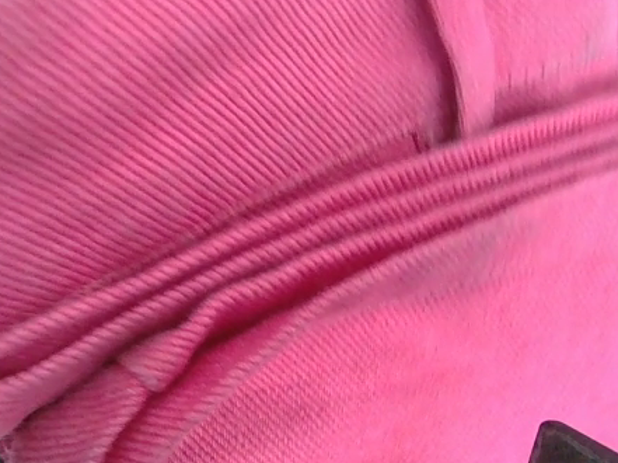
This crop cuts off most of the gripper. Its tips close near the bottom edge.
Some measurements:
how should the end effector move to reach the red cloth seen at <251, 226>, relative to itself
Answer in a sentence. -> The red cloth seen at <251, 226> is 0.003 m to the left, 0.034 m up and 0.021 m forward.
